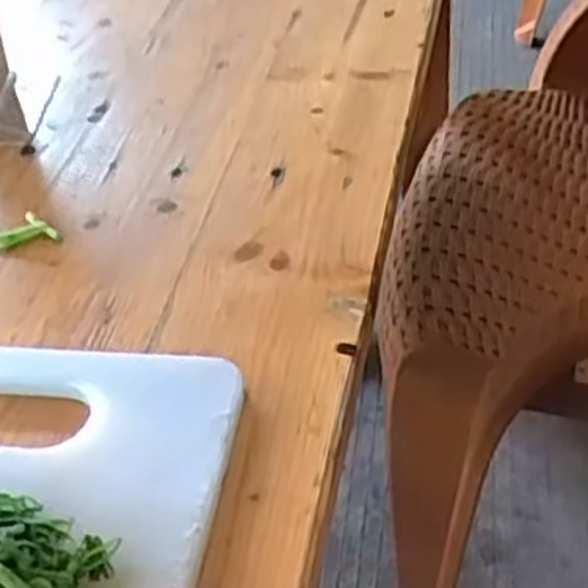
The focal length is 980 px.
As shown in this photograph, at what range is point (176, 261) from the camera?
0.478 meters

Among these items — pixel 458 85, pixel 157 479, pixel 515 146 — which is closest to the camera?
pixel 157 479

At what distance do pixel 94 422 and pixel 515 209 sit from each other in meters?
0.648

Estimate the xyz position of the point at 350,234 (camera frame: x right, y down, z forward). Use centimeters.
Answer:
(2.7, -2.9, 47.6)

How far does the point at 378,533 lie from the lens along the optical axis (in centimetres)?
105.5

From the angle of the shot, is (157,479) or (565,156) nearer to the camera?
(157,479)

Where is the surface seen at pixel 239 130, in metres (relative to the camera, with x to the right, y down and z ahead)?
(-0.031, -0.091, 0.554)

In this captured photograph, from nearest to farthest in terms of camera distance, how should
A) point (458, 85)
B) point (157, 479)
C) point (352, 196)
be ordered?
point (157, 479), point (352, 196), point (458, 85)

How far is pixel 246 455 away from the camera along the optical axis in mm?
380

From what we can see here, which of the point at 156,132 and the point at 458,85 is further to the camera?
the point at 458,85

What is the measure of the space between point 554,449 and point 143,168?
0.723m

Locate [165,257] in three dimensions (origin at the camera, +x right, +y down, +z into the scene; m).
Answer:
(-0.062, -0.017, 0.479)

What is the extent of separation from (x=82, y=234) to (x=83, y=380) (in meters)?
0.113

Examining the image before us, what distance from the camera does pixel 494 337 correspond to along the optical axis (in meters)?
0.800

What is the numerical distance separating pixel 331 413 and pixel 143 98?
0.907 feet

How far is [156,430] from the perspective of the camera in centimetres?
38.1

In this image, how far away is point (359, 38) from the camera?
2.054 feet

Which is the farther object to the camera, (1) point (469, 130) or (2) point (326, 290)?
(1) point (469, 130)

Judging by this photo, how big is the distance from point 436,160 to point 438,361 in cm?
27.0

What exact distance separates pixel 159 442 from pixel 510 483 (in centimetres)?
78.0

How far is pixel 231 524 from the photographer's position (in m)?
0.357

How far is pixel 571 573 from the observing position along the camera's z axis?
1001mm

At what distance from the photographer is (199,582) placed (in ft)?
1.106
